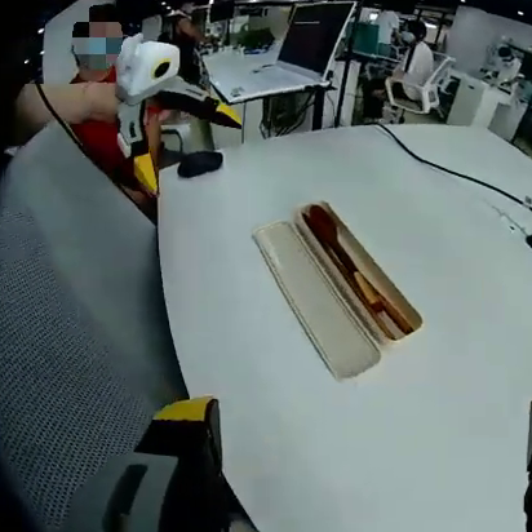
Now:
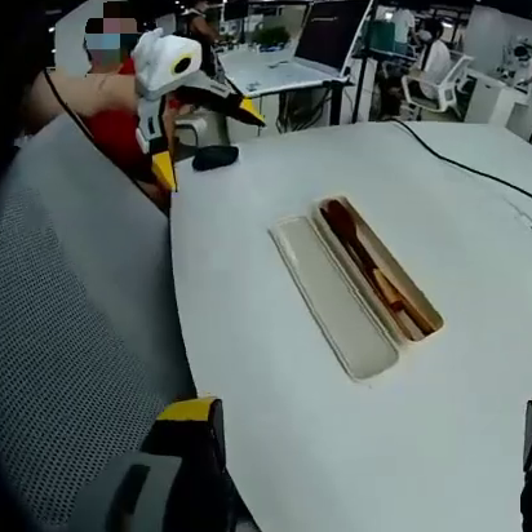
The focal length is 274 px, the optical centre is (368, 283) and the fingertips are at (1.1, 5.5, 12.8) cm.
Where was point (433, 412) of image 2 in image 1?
[416, 409]
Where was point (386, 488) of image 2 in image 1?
[375, 484]
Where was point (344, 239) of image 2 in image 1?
[325, 243]
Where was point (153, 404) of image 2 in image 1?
[143, 410]
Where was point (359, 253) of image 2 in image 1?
[340, 257]
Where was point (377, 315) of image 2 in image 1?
[359, 317]
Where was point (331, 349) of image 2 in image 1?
[315, 350]
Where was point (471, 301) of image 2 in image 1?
[451, 301]
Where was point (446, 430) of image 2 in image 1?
[430, 427]
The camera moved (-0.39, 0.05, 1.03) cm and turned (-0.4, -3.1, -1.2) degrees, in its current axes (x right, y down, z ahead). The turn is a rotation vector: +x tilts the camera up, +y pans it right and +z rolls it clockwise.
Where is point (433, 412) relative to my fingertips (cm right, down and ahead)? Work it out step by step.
In image 1: (416, 409)
Lens distortion: too large to triangulate
Depth by eye ≈ 24.1 cm
Right of the camera ≈ 6.3 cm
Down from the camera ≈ 12.6 cm
From the fingertips = (right, down, depth) − fingertips = (6.3, 12.6, 24.1) − (1.1, 5.5, 12.8) = (5.2, 7.1, 11.3) cm
Between the fingers? no
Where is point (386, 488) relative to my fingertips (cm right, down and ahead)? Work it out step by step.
In image 1: (375, 484)
Lens distortion: too large to triangulate
Depth by eye ≈ 19.1 cm
Right of the camera ≈ 1.6 cm
Down from the camera ≈ 18.1 cm
From the fingertips = (right, down, depth) − fingertips = (1.6, 18.1, 19.1) − (1.1, 5.5, 12.8) = (0.5, 12.6, 6.3) cm
Between the fingers? no
